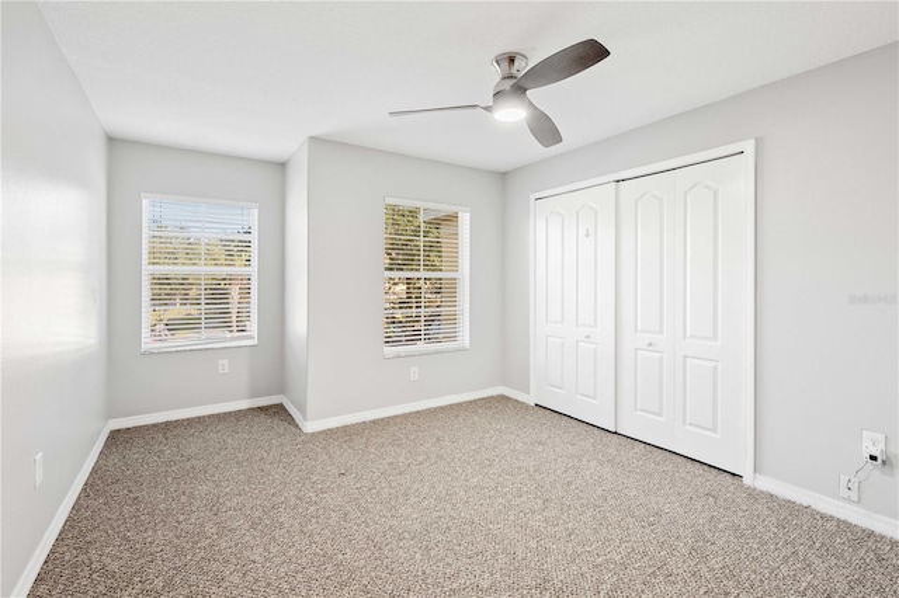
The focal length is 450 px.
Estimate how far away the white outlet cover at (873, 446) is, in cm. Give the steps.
Opposite edges: (874, 431), (874, 461)
Real size ≈ 15.5 cm
Apparent size = 461 − 431 = 30 px
Depth = focal length × real size ÷ apparent size = 450 × 15.5 ÷ 30 = 232.5 cm
